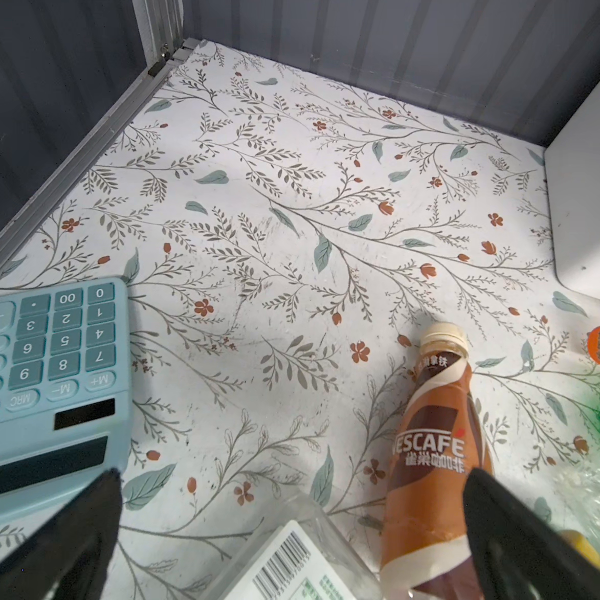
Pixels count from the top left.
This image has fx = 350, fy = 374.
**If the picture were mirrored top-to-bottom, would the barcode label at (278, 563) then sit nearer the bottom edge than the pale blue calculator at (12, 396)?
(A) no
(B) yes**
A

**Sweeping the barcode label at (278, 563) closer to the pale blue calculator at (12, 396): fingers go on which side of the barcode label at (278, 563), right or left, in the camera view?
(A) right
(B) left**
A

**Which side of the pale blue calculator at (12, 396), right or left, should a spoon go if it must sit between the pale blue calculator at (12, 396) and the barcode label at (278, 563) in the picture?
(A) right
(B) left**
A

